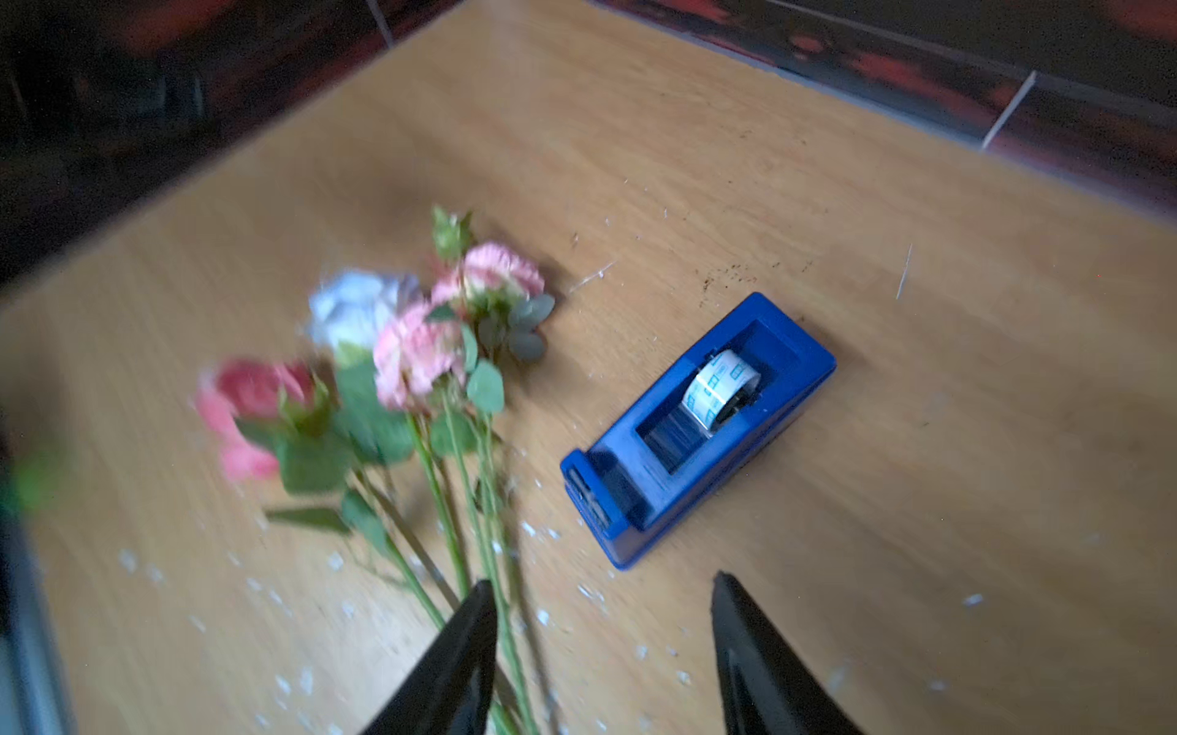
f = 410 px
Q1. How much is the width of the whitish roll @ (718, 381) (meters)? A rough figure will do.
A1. 0.04 m

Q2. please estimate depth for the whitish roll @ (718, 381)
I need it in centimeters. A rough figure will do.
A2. 20 cm

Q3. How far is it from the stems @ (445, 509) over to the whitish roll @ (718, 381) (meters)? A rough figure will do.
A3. 0.19 m

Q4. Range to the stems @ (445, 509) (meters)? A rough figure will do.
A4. 0.27 m

